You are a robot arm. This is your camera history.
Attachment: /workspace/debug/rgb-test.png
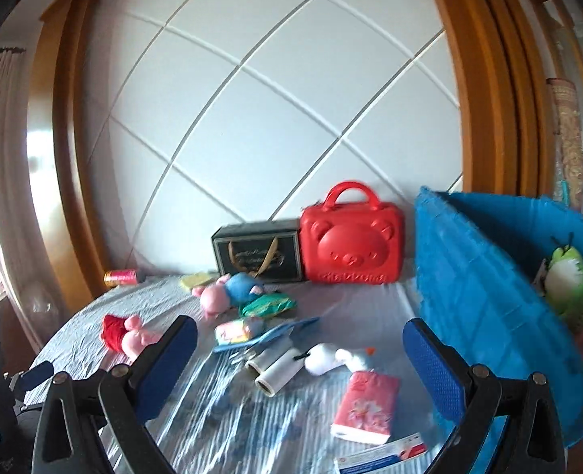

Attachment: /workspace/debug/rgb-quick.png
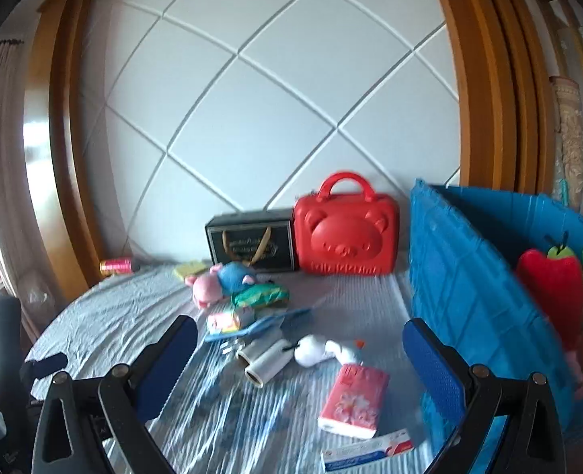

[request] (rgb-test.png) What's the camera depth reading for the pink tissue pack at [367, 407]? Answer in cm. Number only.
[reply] 28.6
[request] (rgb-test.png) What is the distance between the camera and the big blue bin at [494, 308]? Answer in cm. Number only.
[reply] 14.2
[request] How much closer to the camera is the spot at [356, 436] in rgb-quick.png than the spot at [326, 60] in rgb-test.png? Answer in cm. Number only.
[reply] 38.9
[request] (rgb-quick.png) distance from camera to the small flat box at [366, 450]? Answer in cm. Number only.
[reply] 24.1
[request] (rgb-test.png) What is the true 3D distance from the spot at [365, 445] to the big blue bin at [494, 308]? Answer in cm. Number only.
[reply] 29.3
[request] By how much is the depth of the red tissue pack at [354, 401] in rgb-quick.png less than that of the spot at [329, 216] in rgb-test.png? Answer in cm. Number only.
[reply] 36.6
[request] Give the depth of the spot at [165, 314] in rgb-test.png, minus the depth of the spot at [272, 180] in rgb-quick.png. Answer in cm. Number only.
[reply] -13.2
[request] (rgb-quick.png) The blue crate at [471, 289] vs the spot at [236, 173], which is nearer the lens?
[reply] blue crate at [471, 289]
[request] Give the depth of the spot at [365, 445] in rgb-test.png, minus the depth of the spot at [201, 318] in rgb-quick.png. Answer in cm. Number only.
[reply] -33.1
